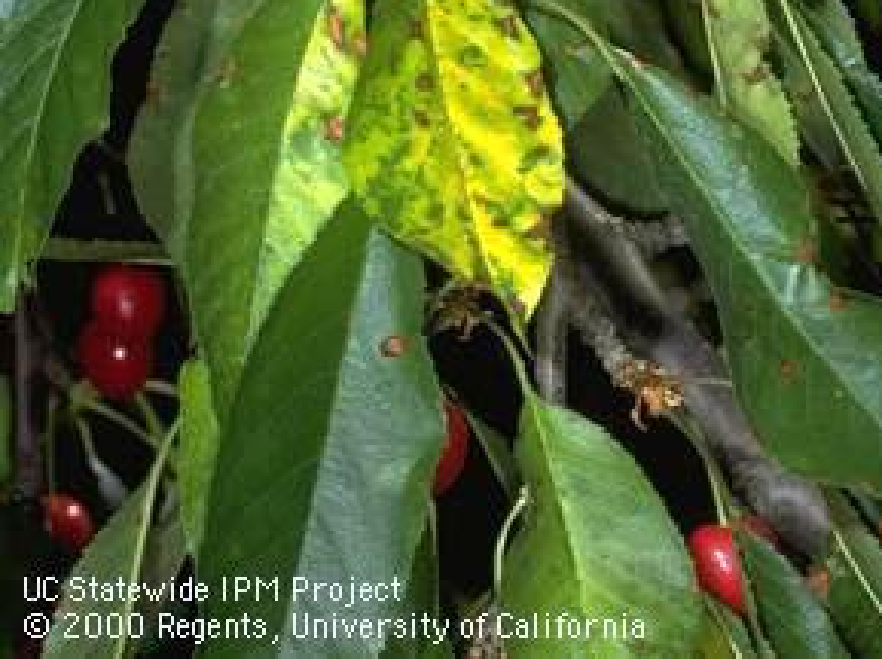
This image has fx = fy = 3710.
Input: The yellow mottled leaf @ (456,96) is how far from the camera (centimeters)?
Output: 59.8
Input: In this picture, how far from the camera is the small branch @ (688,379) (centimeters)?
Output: 75.3
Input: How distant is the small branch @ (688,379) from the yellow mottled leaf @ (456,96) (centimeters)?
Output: 17.4
